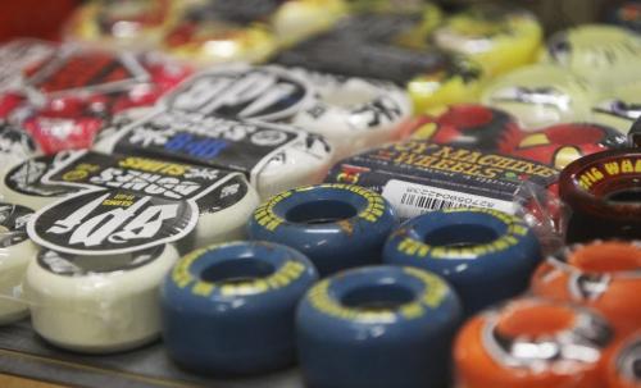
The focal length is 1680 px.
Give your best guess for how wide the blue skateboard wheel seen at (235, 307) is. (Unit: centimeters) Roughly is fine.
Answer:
Approximately 6 cm
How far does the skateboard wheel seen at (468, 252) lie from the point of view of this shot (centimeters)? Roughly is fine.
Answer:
Approximately 56 cm
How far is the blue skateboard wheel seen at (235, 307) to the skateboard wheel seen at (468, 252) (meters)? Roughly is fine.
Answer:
Approximately 0.08 m
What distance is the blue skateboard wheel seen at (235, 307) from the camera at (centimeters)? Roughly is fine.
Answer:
Approximately 54 cm
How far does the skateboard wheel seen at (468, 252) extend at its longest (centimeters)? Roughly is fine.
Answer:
Approximately 5 cm
